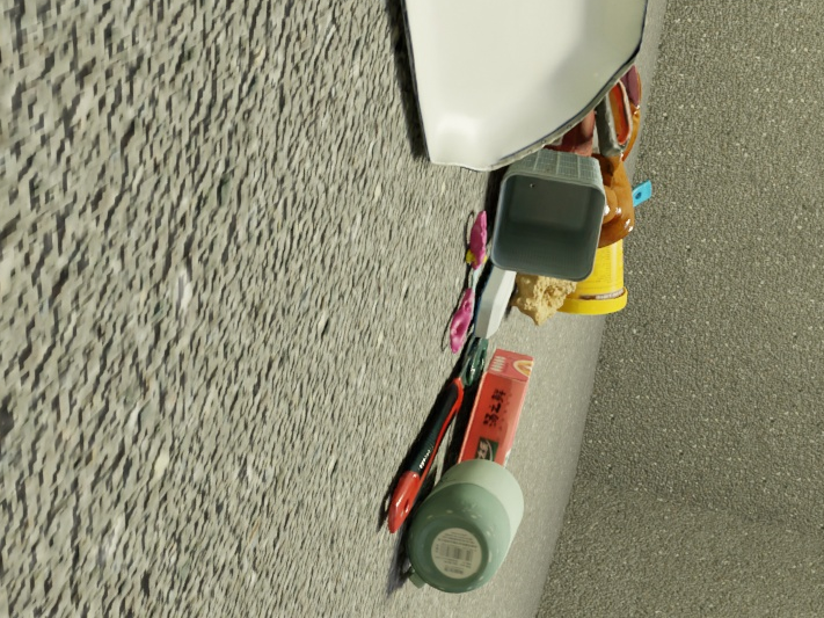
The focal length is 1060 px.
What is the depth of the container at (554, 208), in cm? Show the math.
Opposite edges: (557, 151), (537, 275)
True size parallel to the image plane ≈ 11.2 cm
Size in pixels = √((557 - 537)² + (275 - 151)²) = 126 px
Distance from the camera = focal length · true size / size in pixels = 1060 · 11.2 / 126 = 94.2 cm
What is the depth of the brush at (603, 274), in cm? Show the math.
Opposite edges: (513, 301), (652, 193)
True size parallel to the image plane ≈ 20.2 cm
Size in pixels = √((652 - 513)² + (301 - 193)²) = 176 px
Distance from the camera = focal length · true size / size in pixels = 1060 · 20.2 / 176 = 121.7 cm
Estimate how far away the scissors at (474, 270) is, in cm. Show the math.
Opposite edges: (485, 210), (454, 353)
True size parallel to the image plane ≈ 12.1 cm
Size in pixels = √((485 - 454)² + (353 - 210)²) = 146 px
Distance from the camera = focal length · true size / size in pixels = 1060 · 12.1 / 146 = 87.8 cm
